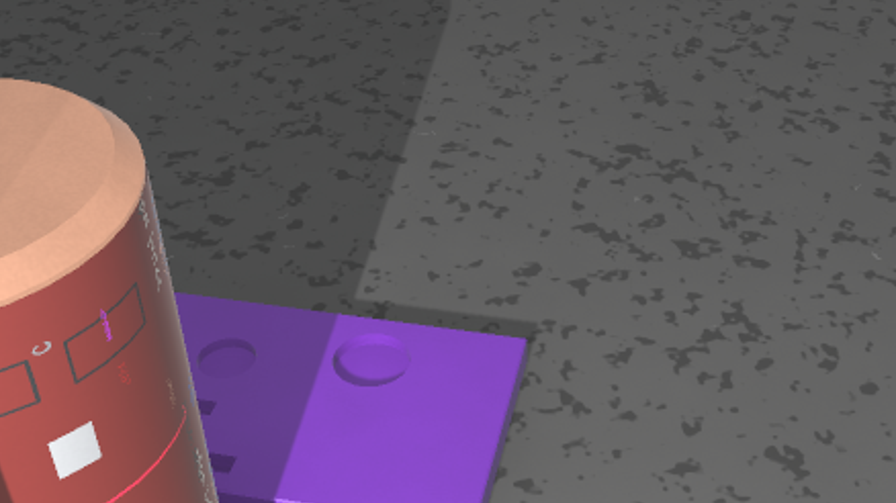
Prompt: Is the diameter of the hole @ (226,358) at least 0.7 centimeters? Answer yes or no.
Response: yes

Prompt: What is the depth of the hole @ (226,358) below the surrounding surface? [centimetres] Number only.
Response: 0.3

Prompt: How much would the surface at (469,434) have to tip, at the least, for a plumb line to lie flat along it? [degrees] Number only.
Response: 90

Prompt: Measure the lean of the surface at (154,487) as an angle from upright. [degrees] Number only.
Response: 0

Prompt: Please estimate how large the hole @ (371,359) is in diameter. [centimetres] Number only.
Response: 2.0

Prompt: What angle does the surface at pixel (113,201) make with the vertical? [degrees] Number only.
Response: 45

